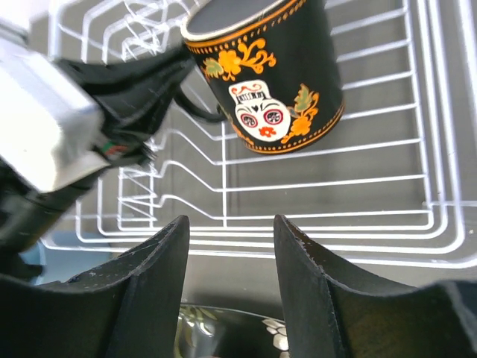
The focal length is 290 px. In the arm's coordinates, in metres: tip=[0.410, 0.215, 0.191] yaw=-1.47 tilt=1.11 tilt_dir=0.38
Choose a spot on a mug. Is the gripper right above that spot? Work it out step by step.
Mug: pixel (264, 52)
Going straight down, the gripper lands at: (315, 226)
Error right in the image ~ 0.008 m, after correcting for the viewing angle (in raw pixels, the point is left of the landing spot)
Error up in the image ~ 0.108 m
Image right, in the arm's axes = (cos(yaw), sin(yaw)) = (cos(-1.47), sin(-1.47)) = (0.101, -0.995)
Image up, in the arm's axes = (-sin(yaw), cos(yaw)) = (0.995, 0.101)
Move = error right * image right + error up * image up = 0.008 * (0.101, -0.995) + 0.108 * (0.995, 0.101) = (0.108, 0.003) m
Goal = tip + move = (0.410, 0.215) + (0.108, 0.003) = (0.518, 0.218) m
Distance to move = sqrt(0.108**2 + 0.003**2) = 0.108 m
Lined up (within 0.02 m)? 0.108 >= 0.02, so no
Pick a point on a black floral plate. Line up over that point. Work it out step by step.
Black floral plate: pixel (211, 332)
Going straight down, the gripper lands at: (315, 226)
Error right in the image ~ -0.121 m
Error up in the image ~ -0.119 m
Image right, in the arm's axes = (cos(yaw), sin(yaw)) = (cos(-1.47), sin(-1.47)) = (0.101, -0.995)
Image up, in the arm's axes = (-sin(yaw), cos(yaw)) = (0.995, 0.101)
Move = error right * image right + error up * image up = -0.121 * (0.101, -0.995) + (-0.119) * (0.995, 0.101) = (-0.131, 0.108) m
Goal = tip + move = (0.410, 0.215) + (-0.131, 0.108) = (0.279, 0.323) m
Distance to move = sqrt((-0.131)**2 + 0.108**2) = 0.170 m
Lined up before moving (within 0.02 m)? 0.170 >= 0.02, so no
